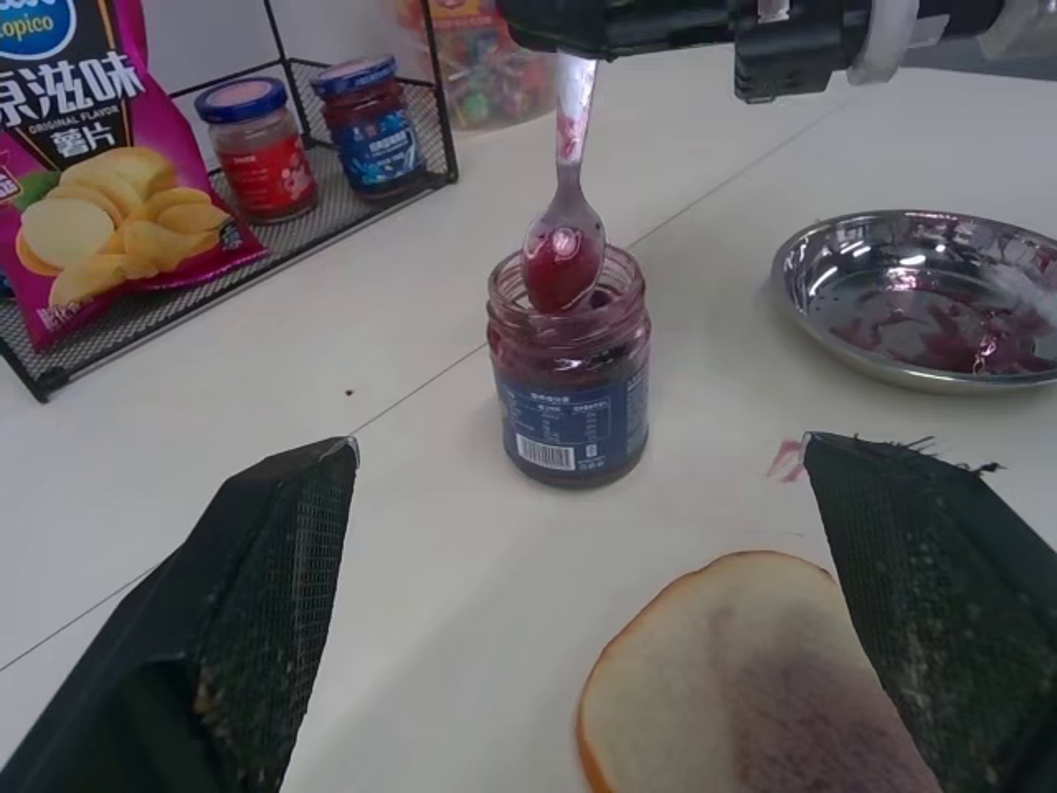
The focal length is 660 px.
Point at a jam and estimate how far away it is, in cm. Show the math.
Location: (570, 370)
Edges: (496, 375), (647, 362)
Apparent size = √((647 − 496)² + (375 − 362)²) = 152 px
Real size ≈ 5.3 cm
Distance from the camera = focal length × real size / apparent size = 660 × 5.3 / 152 = 23.0 cm
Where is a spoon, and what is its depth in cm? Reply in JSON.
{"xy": [564, 251], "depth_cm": 20.5}
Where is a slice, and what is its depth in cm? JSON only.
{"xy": [739, 686], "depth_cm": 17.9}
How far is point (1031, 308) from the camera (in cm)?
29.5
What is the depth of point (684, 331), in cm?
32.8
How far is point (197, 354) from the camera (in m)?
0.359
